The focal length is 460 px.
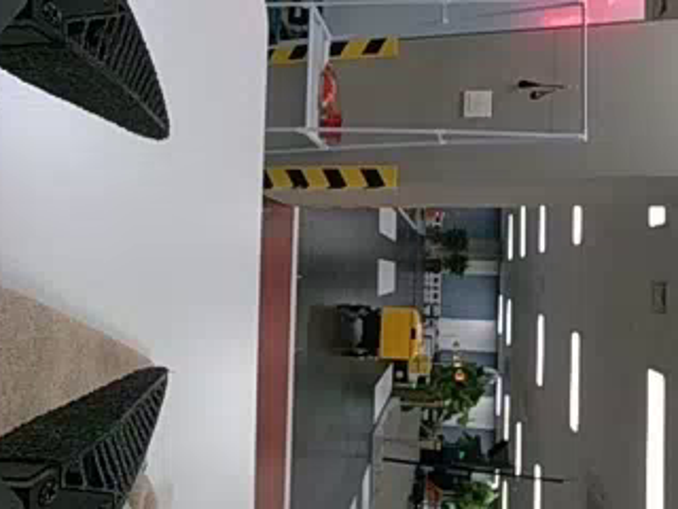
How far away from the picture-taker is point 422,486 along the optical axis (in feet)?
35.22

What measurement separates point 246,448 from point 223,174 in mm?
360

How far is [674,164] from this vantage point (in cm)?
186.8

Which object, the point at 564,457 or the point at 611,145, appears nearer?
the point at 611,145

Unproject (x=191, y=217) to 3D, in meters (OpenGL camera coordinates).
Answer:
(-0.152, 0.039, -0.479)

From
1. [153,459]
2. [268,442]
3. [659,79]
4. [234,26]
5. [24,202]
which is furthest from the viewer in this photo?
[268,442]

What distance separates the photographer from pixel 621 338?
4.43m

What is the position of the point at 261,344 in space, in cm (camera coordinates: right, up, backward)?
(-44.8, -52.5, -269.0)

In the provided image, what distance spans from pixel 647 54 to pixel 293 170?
165.9 centimetres

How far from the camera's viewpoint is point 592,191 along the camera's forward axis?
2245mm

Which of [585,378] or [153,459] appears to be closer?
[153,459]

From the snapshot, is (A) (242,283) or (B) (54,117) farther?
(A) (242,283)

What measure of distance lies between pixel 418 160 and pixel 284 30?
986 mm

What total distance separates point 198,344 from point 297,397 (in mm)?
2989

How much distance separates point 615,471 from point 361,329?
2927mm

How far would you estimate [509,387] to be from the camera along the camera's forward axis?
36.227 ft

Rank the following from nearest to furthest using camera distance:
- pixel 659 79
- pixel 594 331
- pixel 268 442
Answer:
pixel 659 79 < pixel 268 442 < pixel 594 331

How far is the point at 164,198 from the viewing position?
1.412 feet

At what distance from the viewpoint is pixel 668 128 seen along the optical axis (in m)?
1.88

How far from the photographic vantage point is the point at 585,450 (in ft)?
18.15

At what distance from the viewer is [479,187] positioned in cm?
221.8

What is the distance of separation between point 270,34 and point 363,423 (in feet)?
15.61

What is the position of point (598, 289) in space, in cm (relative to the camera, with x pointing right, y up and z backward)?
(299.8, -40.3, -519.7)
